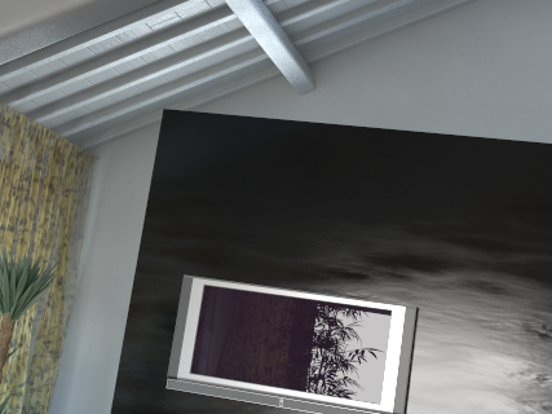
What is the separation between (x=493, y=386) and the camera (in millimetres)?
6151

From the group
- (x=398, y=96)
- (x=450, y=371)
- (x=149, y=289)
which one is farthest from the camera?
(x=398, y=96)

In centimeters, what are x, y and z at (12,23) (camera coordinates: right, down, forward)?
(-126, -87, 539)

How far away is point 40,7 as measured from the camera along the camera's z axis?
5373 mm

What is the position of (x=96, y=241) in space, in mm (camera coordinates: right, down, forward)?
(-1355, 256, 8633)

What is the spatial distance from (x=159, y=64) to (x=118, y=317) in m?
1.97

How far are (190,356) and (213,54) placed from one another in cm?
235

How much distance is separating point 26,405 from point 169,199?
1479 centimetres

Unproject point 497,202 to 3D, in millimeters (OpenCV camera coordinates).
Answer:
(1201, -29, 6313)

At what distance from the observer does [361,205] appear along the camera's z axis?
21.3 feet

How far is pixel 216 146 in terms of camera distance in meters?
6.75

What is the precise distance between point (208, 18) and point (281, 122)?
3.29 feet

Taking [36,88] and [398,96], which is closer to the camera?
[36,88]

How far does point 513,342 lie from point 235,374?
1513mm

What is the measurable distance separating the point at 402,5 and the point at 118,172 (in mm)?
2476

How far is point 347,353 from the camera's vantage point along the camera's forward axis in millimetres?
6310

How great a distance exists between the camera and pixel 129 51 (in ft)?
24.0

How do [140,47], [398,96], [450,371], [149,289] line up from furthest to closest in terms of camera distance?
[398,96] → [140,47] → [149,289] → [450,371]

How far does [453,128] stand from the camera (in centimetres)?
815

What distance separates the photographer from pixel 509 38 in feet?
26.8

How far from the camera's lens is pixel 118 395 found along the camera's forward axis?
21.7 feet

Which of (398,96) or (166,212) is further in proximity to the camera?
(398,96)

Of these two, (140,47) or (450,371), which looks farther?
(140,47)
